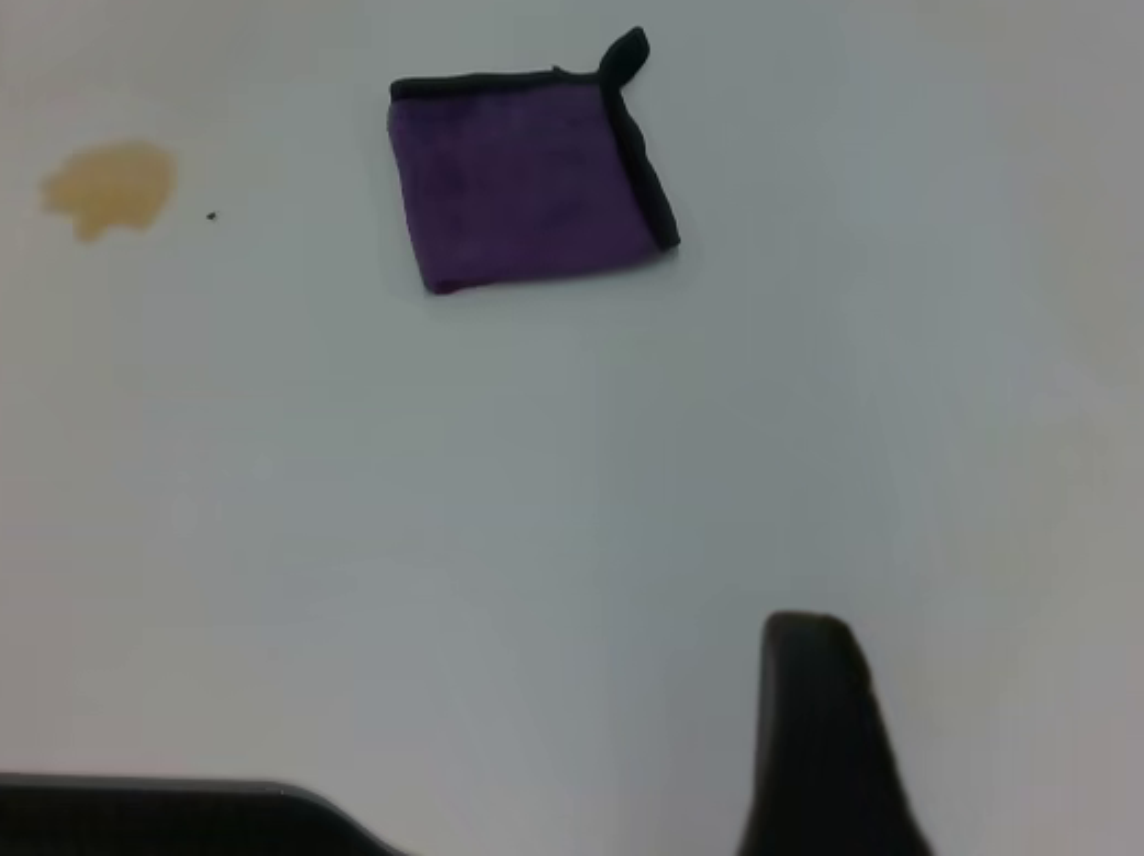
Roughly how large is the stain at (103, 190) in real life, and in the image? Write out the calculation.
Physical span: about 5.9 cm
Edges: (41, 205), (176, 174)
Apparent span = sqrt((176 - 41)^2 + (205 - 174)^2) = 139 px
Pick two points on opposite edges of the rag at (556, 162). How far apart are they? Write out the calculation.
Physical span: about 11.0 cm
Edges: (402, 195), (643, 145)
Apparent span = sqrt((643 - 402)^2 + (195 - 145)^2) = 246 px
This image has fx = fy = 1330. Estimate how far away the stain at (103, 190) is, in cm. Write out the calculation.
Distance = focal length * physical span / apparent span = 1330 * 5.9 / 139 = 56.5 cm
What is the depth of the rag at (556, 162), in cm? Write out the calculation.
Distance = focal length * physical span / apparent span = 1330 * 11.0 / 246 = 59.5 cm
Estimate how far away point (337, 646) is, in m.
0.484
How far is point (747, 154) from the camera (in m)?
0.606
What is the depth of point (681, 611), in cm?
49.2
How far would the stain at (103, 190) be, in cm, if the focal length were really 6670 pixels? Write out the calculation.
Distance = focal length * physical span / apparent span = 6670 * 5.9 / 139 = 283.1 cm
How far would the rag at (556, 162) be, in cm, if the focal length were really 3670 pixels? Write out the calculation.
Distance = focal length * physical span / apparent span = 3670 * 11.0 / 246 = 164.1 cm
